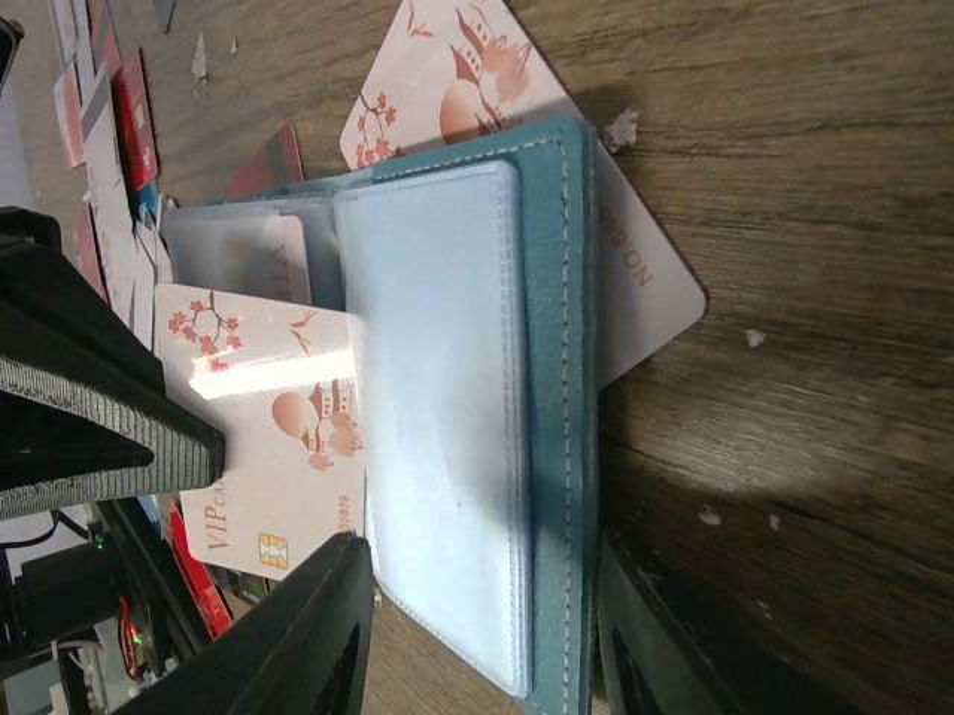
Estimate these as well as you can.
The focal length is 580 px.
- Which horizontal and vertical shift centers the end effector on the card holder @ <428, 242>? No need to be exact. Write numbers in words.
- Ten millimetres left, forty-six millimetres up
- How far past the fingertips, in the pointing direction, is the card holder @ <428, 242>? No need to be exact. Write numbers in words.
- Thirty millimetres
